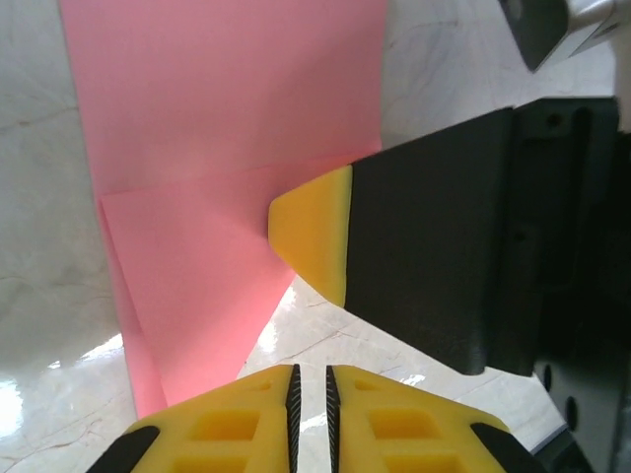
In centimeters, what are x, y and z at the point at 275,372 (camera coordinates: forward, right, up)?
(8.3, -0.7, -2.9)

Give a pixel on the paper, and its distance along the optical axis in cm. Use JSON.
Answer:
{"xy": [227, 108], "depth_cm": 11.0}

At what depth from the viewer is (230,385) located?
0.252 ft

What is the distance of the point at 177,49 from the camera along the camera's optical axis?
0.099m

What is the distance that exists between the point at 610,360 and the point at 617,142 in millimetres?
43

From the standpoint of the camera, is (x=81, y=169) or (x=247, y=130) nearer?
(x=81, y=169)

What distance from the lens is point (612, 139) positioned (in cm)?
7.6

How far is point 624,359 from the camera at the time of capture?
62 mm

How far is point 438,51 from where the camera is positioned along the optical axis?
149 millimetres

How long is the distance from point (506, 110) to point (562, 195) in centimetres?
2.2

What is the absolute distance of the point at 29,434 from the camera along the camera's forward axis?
0.101m

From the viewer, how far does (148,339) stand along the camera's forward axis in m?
0.112

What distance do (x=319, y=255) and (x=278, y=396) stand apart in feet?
0.123

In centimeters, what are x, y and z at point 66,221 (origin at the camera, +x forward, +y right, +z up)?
(9.4, -6.0, 0.4)

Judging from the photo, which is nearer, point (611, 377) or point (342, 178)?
point (611, 377)

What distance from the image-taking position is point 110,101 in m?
0.094

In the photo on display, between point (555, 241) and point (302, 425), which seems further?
point (302, 425)
